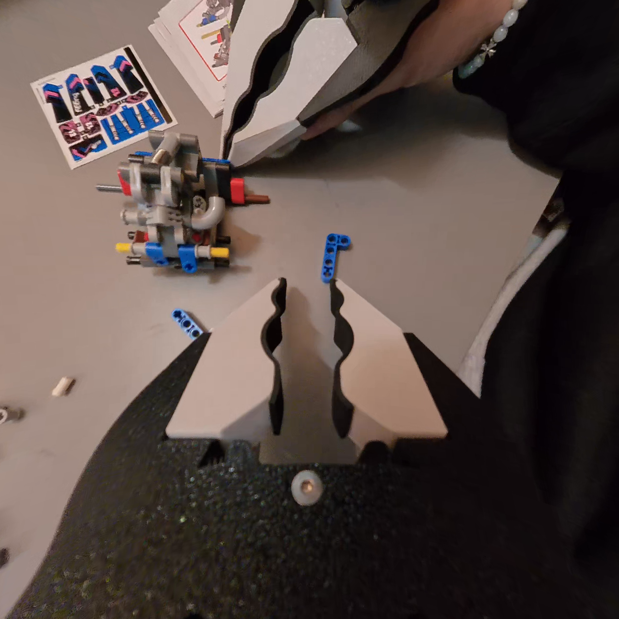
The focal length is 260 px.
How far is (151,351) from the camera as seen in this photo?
0.510 feet

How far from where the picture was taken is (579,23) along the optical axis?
136mm

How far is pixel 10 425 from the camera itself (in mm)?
145

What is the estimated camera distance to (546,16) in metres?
0.14

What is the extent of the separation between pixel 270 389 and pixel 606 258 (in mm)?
221

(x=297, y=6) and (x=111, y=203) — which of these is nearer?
(x=297, y=6)

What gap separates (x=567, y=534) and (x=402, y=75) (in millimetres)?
259

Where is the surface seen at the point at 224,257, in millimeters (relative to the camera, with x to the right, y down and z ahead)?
(-48, -29, 146)

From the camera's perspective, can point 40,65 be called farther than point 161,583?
Yes

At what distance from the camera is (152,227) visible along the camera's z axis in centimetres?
12.8

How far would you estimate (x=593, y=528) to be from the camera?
0.13 meters

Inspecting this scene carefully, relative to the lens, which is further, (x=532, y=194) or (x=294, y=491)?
(x=532, y=194)

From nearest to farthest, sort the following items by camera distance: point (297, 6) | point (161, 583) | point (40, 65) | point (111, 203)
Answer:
1. point (161, 583)
2. point (297, 6)
3. point (111, 203)
4. point (40, 65)

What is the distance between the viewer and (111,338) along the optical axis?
0.514 ft

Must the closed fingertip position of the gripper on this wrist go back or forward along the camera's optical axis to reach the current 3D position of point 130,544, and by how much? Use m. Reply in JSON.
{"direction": "back", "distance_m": 0.110}

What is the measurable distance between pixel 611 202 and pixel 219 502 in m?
0.28

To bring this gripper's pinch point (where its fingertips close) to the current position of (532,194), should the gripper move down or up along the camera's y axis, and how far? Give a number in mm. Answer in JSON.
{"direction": "up", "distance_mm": 67}

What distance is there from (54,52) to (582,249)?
41.2 centimetres

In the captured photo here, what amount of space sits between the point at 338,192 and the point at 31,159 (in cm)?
21.4

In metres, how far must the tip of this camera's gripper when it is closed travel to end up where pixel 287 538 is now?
0.12

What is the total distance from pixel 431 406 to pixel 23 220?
25.7 cm

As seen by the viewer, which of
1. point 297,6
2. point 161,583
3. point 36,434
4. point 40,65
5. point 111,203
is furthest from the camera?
point 40,65

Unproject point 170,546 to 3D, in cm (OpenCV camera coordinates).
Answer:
(-2.3, 3.9, 4.3)

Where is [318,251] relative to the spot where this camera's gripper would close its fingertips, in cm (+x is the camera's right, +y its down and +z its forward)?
(0.6, -2.4, 1.9)

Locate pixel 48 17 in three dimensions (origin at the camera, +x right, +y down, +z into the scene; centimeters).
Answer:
(-20.8, -23.2, 20.7)

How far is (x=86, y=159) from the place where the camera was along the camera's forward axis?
18.1cm

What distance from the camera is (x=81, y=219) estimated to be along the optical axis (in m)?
0.17
